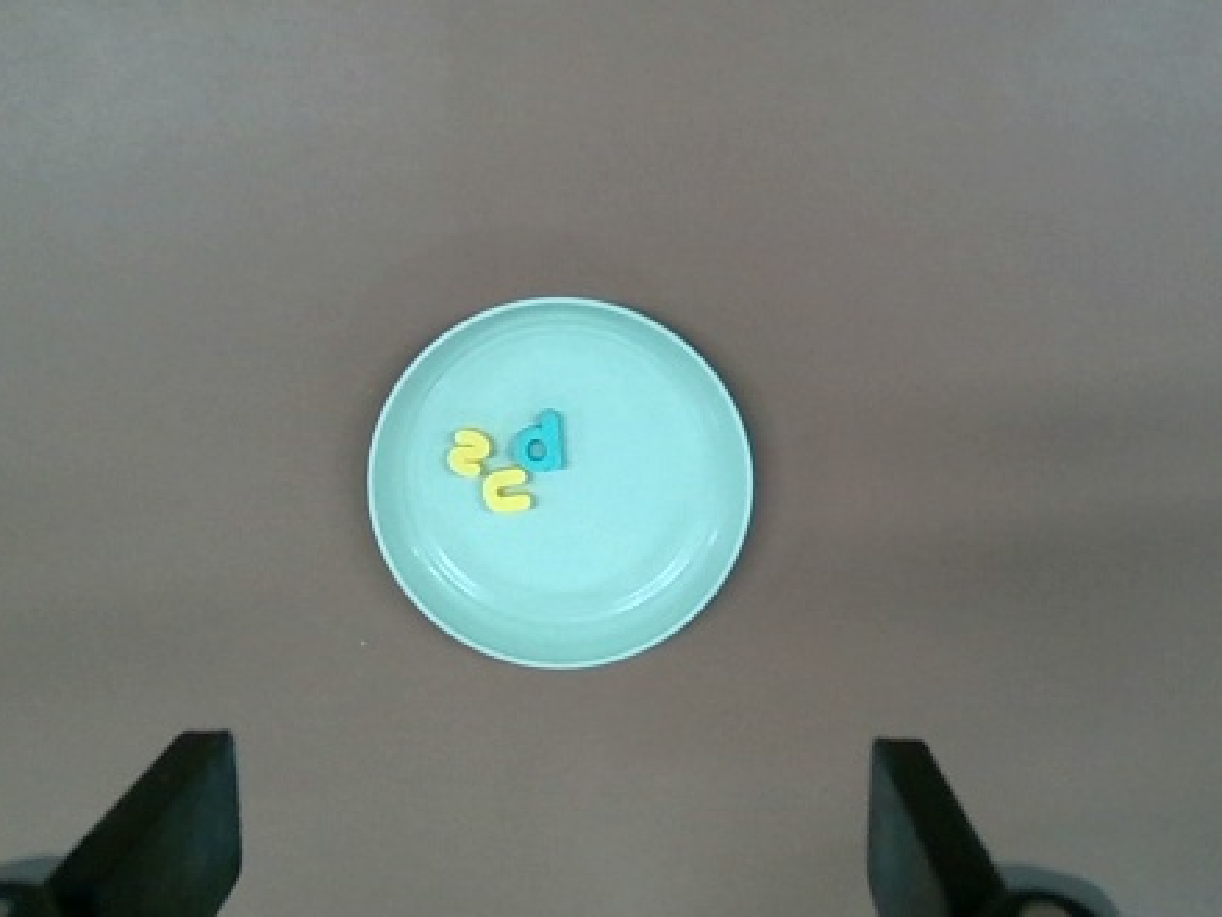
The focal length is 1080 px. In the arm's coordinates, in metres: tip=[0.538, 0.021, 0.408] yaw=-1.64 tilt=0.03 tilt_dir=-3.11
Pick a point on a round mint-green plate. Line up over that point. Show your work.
Round mint-green plate: pixel (587, 576)
Going straight down, the gripper lands at: (604, 375)
Error right in the picture ≈ -0.011 m
Error up in the picture ≈ -0.112 m
Picture right, in the arm's axes = (cos(yaw), sin(yaw)) = (cos(-1.64), sin(-1.64)) = (-0.069, -0.998)
Picture up, in the arm's axes = (-sin(yaw), cos(yaw)) = (0.998, -0.069)
Move = error right * picture right + error up * picture up = -0.011 * (-0.069, -0.998) + (-0.112) * (0.998, -0.069) = (-0.111, 0.019) m
Target = tip + move = (0.538, 0.021) + (-0.111, 0.019) = (0.427, 0.040) m
Distance to move = sqrt((-0.111)^2 + 0.019^2) = 0.113 m
Already lined up (within 0.02 m)? 0.113 >= 0.02, so no
